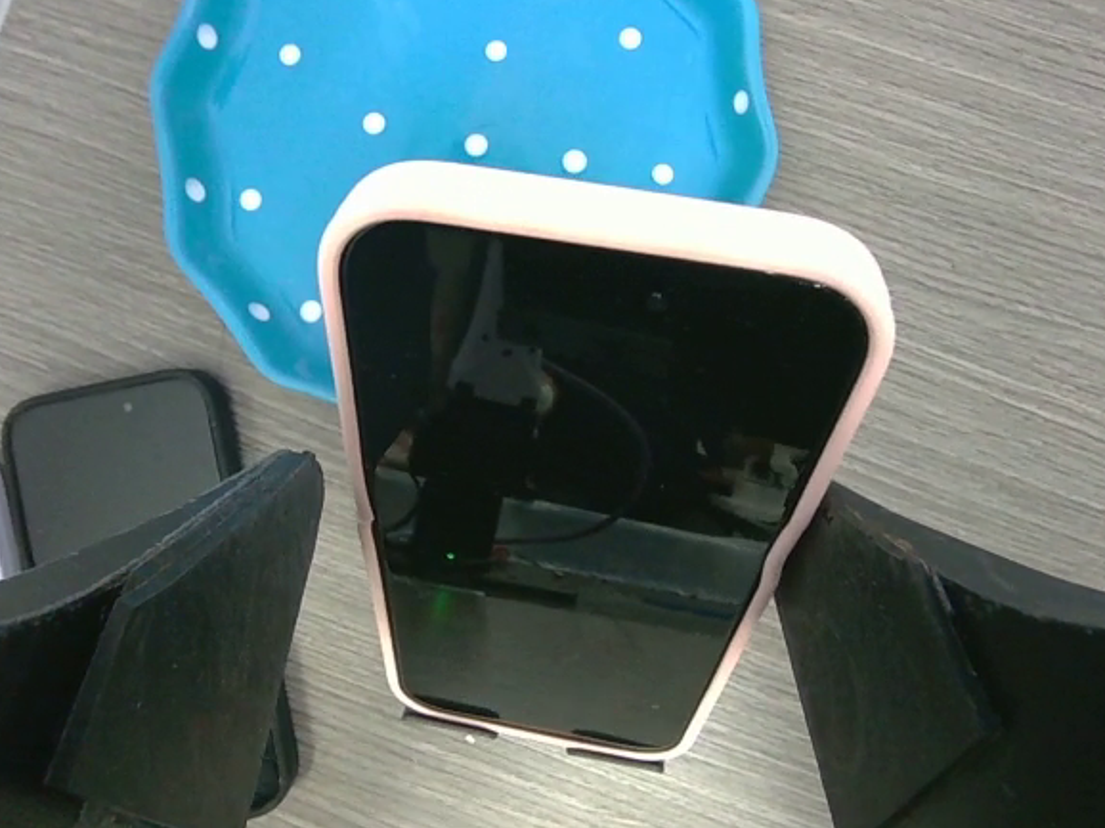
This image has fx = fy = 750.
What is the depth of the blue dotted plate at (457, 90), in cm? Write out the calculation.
True size ≈ 19.2 cm
Edges: (159, 159), (775, 159)
Size in pixels = 775 - 159 = 616 px
Distance = focal length × true size / size in pixels = 750 × 19.2 / 616 = 23.4 cm
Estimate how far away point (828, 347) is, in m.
0.092
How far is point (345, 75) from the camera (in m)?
0.249
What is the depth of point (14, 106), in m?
0.261
